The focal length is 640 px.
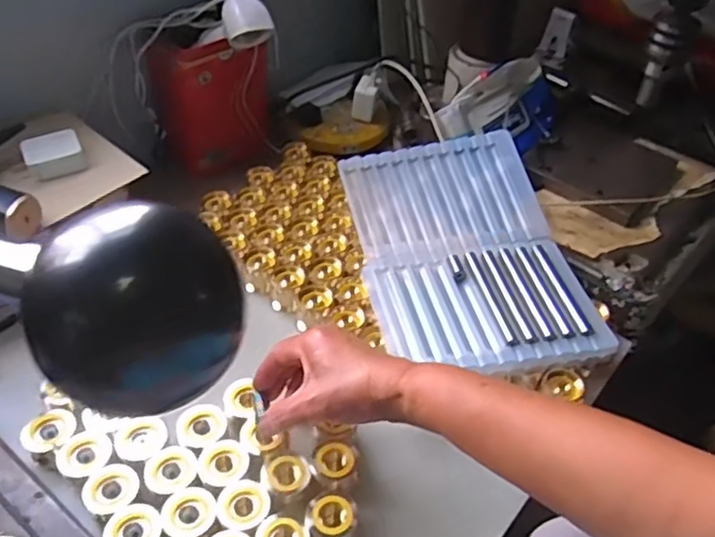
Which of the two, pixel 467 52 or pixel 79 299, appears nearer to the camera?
pixel 79 299

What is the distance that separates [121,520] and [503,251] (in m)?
0.456

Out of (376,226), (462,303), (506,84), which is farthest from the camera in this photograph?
(506,84)

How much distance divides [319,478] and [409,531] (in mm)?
87

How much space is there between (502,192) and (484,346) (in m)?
0.230

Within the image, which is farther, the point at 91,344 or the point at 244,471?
the point at 244,471

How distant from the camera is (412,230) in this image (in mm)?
724

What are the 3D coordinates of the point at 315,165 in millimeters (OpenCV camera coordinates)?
(-55, -135, 849)

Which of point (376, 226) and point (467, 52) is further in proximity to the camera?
point (467, 52)

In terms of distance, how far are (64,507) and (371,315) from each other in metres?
0.323

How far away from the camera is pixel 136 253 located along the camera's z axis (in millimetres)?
104

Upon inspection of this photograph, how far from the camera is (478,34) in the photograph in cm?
84.2

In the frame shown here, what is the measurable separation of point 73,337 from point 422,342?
1.728 ft

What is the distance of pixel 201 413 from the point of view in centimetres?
55.9

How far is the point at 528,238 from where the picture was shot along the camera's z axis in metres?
0.732

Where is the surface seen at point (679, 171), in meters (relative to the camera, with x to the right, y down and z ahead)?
(0.434, -0.131, 0.862)

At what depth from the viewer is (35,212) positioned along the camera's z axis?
0.619 meters

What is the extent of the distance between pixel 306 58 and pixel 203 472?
655 mm

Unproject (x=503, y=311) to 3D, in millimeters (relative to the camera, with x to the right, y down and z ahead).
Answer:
(147, 44, 641)

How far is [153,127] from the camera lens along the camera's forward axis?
2.737 ft

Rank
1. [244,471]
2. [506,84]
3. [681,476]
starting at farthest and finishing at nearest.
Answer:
[506,84]
[244,471]
[681,476]

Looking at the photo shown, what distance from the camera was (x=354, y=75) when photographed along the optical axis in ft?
3.201

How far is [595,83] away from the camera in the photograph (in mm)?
1139
